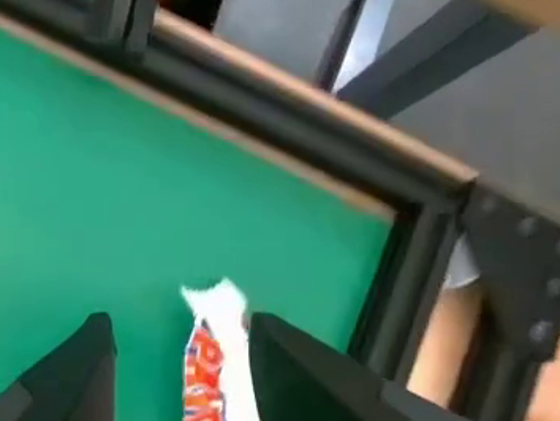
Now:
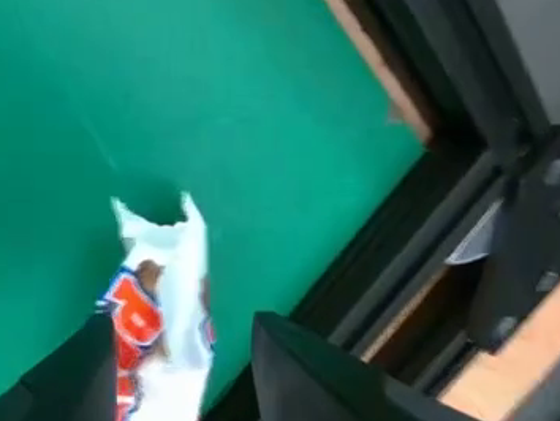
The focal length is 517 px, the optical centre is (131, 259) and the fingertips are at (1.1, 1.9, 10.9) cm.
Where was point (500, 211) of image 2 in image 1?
[466, 242]
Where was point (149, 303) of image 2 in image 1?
[213, 339]
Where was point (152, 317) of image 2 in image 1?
[218, 347]
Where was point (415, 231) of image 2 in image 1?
[404, 270]
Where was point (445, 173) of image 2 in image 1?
[406, 228]
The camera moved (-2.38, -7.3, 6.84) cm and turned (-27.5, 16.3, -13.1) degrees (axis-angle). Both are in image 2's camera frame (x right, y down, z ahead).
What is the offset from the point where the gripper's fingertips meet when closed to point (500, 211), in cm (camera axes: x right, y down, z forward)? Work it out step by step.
In image 1: (466, 242)
Lens distortion: small
Corrected for the turn = (466, 242) rotated by (27.5, -16.3, 13.1) degrees = (330, 53)
Disparity in x = 330 - 500 = -170 px
Pixels from centre = 330 - 131 = 199 px
Depth = (focal length * move right - pixels from centre * move ahead) / disparity = (517 * (-2.38) - 199 * 6.84) / (-170) = (-1230.46 - 1361.16) / (-170) = -2591.62 / (-170) = 15.2 cm
Right of the camera ≈ 11.0 cm
Down from the camera ≈ -1.4 cm
From the fingertips = (right, down, depth) - fingertips = (11.0, -1.4, 15.2) - (1.1, 1.9, 10.9) = (9.9, -3.3, 4.3) cm
Would closing now pinch that exact spot? no
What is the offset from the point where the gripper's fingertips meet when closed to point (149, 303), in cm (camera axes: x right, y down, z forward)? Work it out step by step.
In image 1: (213, 339)
Lens distortion: small
Corrected for the turn = (213, 339) rotated by (27.5, -16.3, 13.1) degrees = (72, 84)
Disparity in y = 84 - 303 = -219 px
Pixels from centre = 84 - 259 = -175 px
Depth = (focal length * move down - pixels from centre * move ahead) / disparity = (517 * (-7.3) - (-175) * 6.84) / (-219) = (-3774.1 - (-1197)) / (-219) = -2577.1 / (-219) = 11.8 cm
Right of the camera = (x - centre x) * depth / focal length = (149 - 131) * 11.8 / 517 = 0.4 cm
Down from the camera = (y - centre y) * depth / focal length = (303 - 259) * 11.8 / 517 = 1.0 cm
From the fingertips = (right, down, depth) - fingertips = (0.4, 1.0, 11.8) - (1.1, 1.9, 10.9) = (-0.7, -0.9, 0.9) cm
Would closing now pinch that exact spot? maybe
